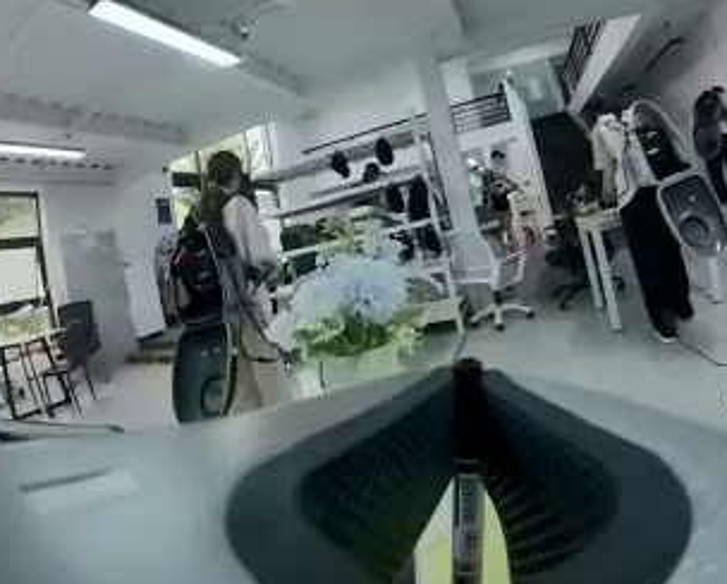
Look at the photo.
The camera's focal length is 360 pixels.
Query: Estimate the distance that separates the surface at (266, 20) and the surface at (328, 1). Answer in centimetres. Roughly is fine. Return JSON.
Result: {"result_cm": 54}
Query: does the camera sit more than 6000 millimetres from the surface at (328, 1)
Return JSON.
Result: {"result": false}
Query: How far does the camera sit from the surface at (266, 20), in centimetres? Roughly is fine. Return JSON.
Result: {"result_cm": 245}
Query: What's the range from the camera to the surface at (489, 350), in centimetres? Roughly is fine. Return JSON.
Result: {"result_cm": 249}
